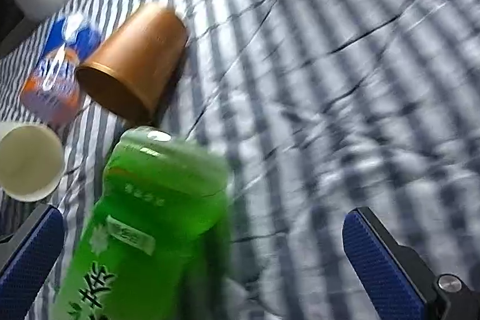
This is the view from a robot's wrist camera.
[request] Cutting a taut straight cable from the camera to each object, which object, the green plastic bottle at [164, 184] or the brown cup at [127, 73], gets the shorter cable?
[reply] the green plastic bottle
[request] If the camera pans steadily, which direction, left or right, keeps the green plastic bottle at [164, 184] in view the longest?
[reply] left
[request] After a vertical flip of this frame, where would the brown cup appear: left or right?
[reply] left
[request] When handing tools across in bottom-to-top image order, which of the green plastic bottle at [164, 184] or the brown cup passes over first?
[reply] the green plastic bottle
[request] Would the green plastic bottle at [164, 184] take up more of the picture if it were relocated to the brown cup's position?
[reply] no
